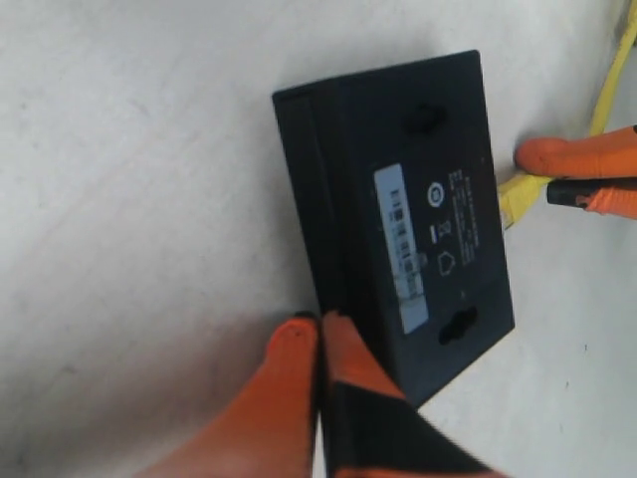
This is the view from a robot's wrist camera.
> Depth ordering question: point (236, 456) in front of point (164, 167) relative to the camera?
yep
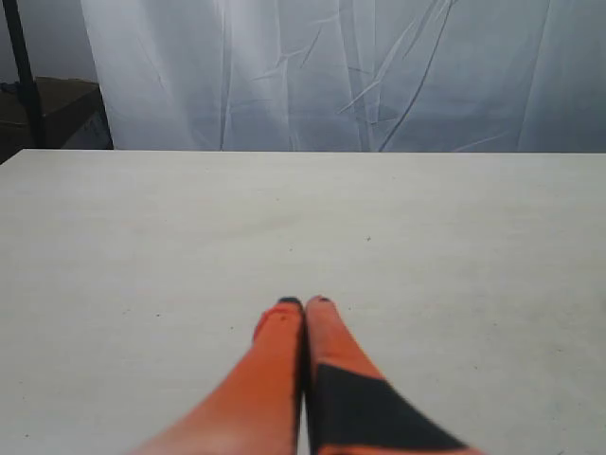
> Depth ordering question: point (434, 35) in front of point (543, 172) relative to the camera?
nope
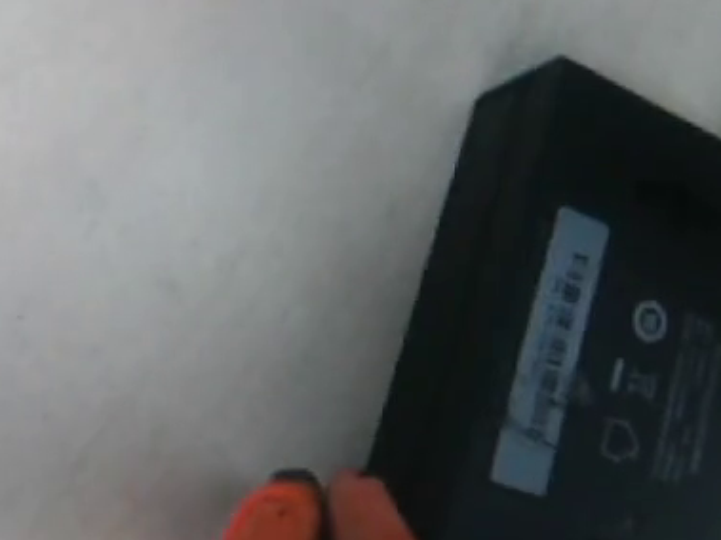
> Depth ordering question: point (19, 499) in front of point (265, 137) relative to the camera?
yep
